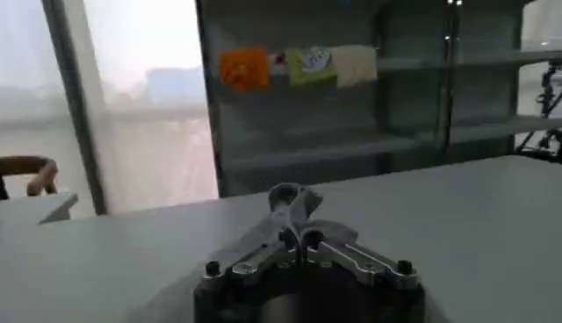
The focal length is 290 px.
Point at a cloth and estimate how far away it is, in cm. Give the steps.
Position in the image: (354, 57)
Edge pixels: (352, 45), (359, 83)
Apparent size = √((359 - 352)² + (83 - 45)²) = 39 px
True size ≈ 15.7 cm
Distance = focal length · true size / apparent size = 290 · 15.7 / 39 = 116.7 cm
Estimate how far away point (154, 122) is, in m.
1.625
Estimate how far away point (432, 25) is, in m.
1.549
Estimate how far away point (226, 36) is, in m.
1.424
